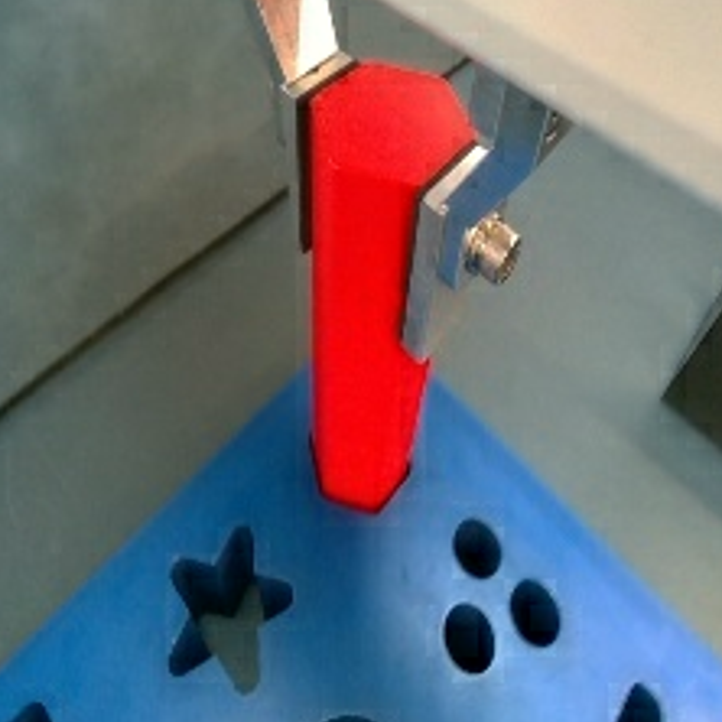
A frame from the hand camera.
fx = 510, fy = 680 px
What's the range from the camera to the spot at pixel <21, 577>?
Maybe 22.7 centimetres.

the spot at pixel <577, 580> further than 30 centimetres from cam
No

How far do you reckon the spot at pixel <232, 369> is from the spot at pixel <642, 222>?
Somewhere around 30.2 centimetres.

What distance separates the spot at pixel <642, 222> from the camera?
Estimated at 37.8 centimetres.

Estimate how far the spot at pixel <577, 580> lies from the spot at pixel <661, 587> in the physical scene.
About 8.4 centimetres.

Depth of the spot at pixel <229, 128> from the viewer?
33.2 centimetres or so.

Say whether the spot at pixel <661, 587> sits closer to the lens than the spot at pixel <232, 369> does.
Yes

